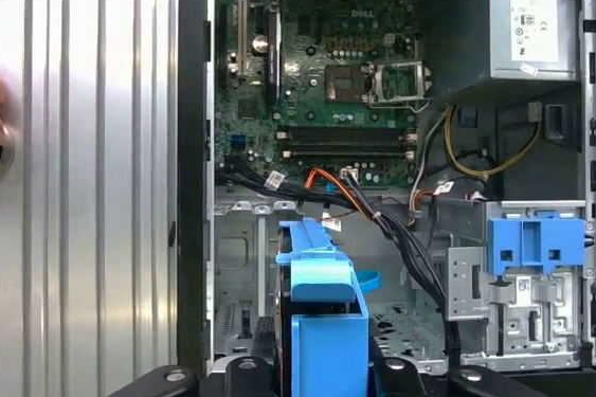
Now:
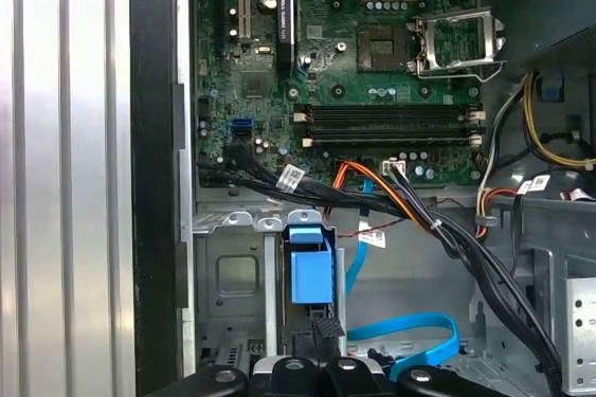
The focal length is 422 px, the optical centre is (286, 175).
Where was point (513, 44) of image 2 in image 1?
[437, 86]
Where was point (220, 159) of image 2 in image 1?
[222, 164]
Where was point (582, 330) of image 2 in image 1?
[457, 280]
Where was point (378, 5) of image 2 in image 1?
[341, 53]
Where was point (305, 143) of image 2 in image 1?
[285, 154]
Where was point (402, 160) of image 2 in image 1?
[356, 168]
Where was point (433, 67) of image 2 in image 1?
[380, 100]
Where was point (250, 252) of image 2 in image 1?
[241, 235]
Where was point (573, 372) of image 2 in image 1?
[451, 306]
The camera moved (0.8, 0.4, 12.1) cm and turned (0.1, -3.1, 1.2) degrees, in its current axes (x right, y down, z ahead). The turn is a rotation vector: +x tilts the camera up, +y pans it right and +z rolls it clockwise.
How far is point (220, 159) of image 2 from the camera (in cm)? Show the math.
Same point in image 1: (222, 164)
Lens distortion: small
Without the rotation = (222, 164) rotated by (-0.1, 3.1, -1.2) degrees = (245, 166)
Disparity in x = 245 − 220 = 25 px
Pixels from centre = 245 − 286 = -41 px
Depth = (focal length × move right − pixels from centre × move ahead) / disparity = (422 × 0.8 − (-41) × 12.1) / 25 = (337.6 − (-496.1)) / 25 = 833.7 / 25 = 33.3 cm
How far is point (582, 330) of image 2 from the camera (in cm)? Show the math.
Same point in image 1: (457, 280)
Lens distortion: small
Without the rotation = (457, 280) rotated by (-0.1, 3.1, -1.2) degrees = (487, 279)
Disparity in x = 487 − 582 = -95 px
Pixels from centre = 487 − 286 = 201 px
Depth = (focal length × move right − pixels from centre × move ahead) / disparity = (422 × 0.8 − 201 × 12.1) / (-95) = (337.6 − 2432.1) / (-95) = -2094.5 / (-95) = 22.0 cm
